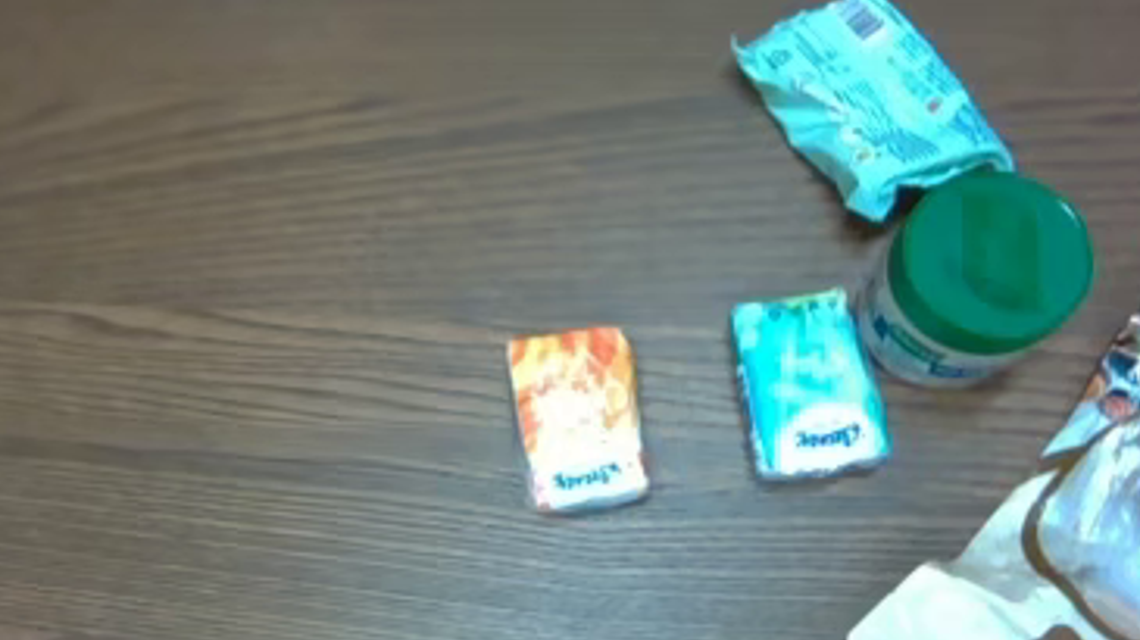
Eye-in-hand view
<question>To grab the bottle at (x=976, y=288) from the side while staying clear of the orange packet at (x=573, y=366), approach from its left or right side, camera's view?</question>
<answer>right</answer>
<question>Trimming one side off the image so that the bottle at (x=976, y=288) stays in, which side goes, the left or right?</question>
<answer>left</answer>
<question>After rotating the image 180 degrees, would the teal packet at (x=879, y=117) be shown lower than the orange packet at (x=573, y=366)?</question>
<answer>yes</answer>
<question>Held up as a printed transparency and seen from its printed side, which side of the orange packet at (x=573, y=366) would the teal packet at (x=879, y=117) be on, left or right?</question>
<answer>right</answer>
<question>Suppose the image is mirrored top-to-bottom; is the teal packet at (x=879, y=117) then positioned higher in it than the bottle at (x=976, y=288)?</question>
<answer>no</answer>
